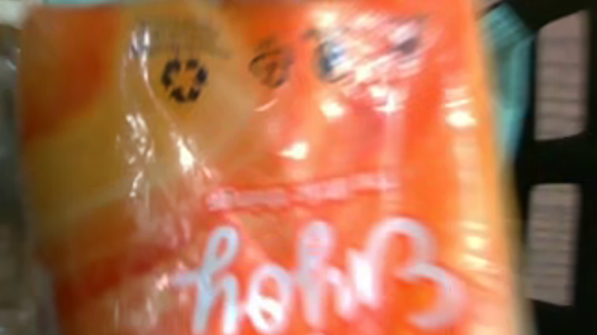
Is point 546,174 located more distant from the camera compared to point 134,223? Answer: yes
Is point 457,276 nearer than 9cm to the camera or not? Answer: yes
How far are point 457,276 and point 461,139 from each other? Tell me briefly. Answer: Looks like 1.5cm.
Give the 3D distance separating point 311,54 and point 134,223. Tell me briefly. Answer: approx 2.6cm
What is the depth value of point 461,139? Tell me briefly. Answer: Roughly 7.1cm from the viewpoint.
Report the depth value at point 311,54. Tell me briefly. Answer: 6.6cm or so.
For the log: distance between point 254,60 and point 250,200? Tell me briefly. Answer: Close to 1.5cm.
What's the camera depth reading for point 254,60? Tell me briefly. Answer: Its depth is about 6.4cm.
